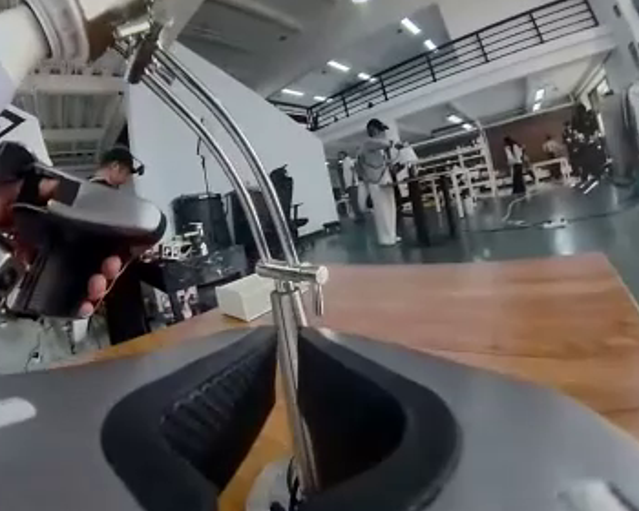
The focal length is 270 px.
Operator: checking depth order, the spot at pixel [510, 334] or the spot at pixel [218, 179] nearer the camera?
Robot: the spot at pixel [510, 334]
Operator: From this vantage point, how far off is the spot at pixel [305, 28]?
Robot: about 21.2ft
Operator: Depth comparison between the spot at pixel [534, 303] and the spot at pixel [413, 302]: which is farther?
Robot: the spot at pixel [413, 302]
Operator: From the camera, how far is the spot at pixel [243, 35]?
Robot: about 18.7ft
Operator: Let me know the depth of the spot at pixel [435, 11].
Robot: about 16.8ft
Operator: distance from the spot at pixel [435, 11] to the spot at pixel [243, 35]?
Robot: about 17.1ft
